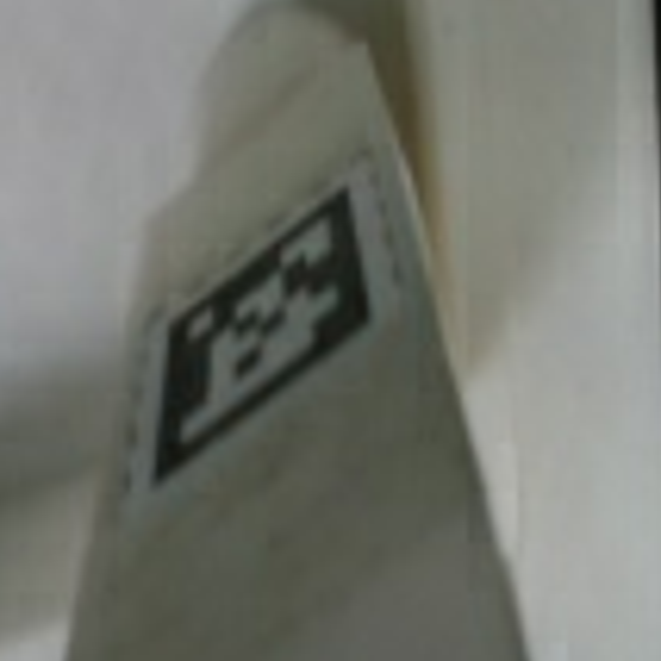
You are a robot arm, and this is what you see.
**Question:** the spot at (46, 508) further than 0.3 m from cam
Answer in JSON.
**Answer:** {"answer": false}

**Question:** Estimate depth: the spot at (77, 614). Report lengths in metres. Answer in JSON.
**Answer:** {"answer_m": 0.076}

**Question:** I'm trying to figure out if the spot at (364, 358) or the spot at (439, 46) is closer to the camera. Which? Answer in JSON.
**Answer:** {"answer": "spot at (364, 358)"}

**Question:** depth of the spot at (109, 477)
Report lengths in metres. Answer in JSON.
**Answer:** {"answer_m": 0.087}

**Question:** What's the camera depth reading for the spot at (489, 439)? Report lengths in metres. Answer in JSON.
**Answer:** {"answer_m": 0.136}

